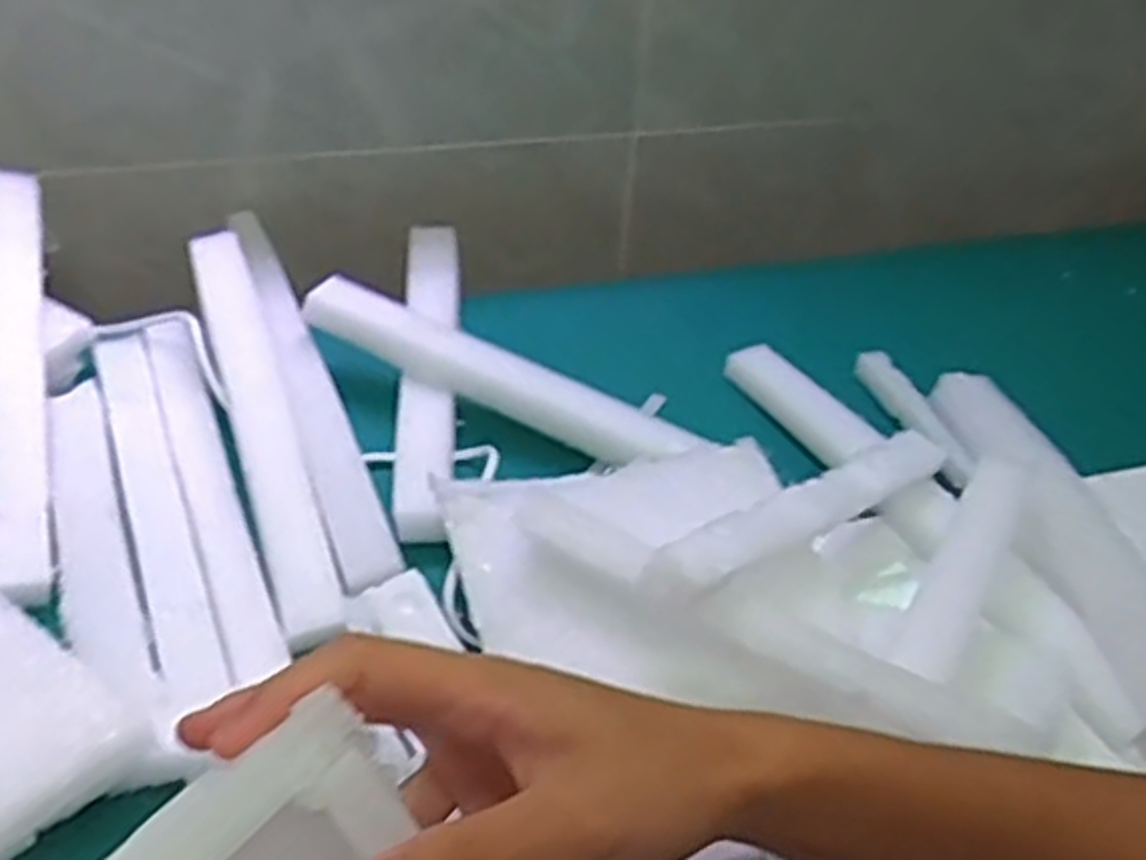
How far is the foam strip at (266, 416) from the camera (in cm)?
63.3
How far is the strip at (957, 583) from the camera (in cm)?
58.0
